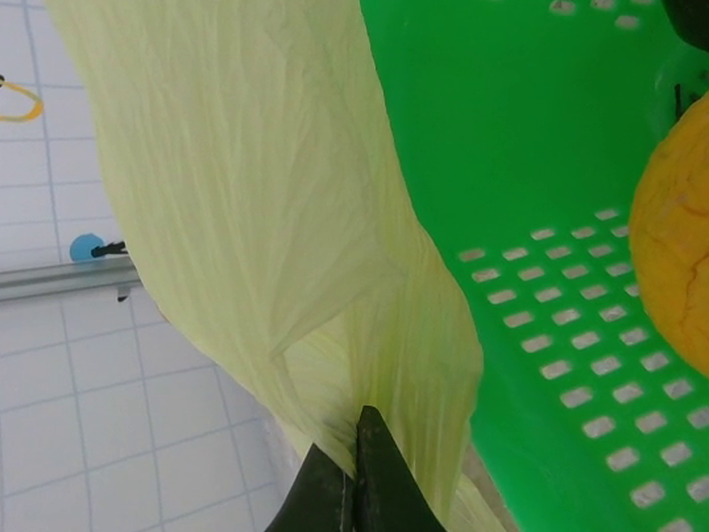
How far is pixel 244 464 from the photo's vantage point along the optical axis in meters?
0.680

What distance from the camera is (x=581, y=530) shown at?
0.328ft

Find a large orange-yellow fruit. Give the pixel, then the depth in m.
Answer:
[708, 273], 0.093 m

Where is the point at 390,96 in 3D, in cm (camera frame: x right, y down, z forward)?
(1.0, -4.6, 13.9)

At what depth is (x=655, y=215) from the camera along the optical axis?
0.103m

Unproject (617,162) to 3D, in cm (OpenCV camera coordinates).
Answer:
(7.7, -3.1, 15.2)

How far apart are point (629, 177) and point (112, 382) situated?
668 millimetres

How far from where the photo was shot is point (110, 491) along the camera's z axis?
1.999ft

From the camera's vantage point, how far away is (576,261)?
0.136 meters

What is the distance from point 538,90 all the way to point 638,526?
11.1 centimetres

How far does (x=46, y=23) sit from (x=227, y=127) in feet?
1.150

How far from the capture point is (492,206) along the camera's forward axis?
5.58 inches

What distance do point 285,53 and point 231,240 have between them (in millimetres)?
42

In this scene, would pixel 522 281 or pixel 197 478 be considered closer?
pixel 522 281

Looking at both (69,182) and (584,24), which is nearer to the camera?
(584,24)

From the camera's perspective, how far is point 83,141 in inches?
19.01

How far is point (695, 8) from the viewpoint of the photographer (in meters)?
0.106

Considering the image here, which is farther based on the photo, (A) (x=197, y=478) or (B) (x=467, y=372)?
(A) (x=197, y=478)
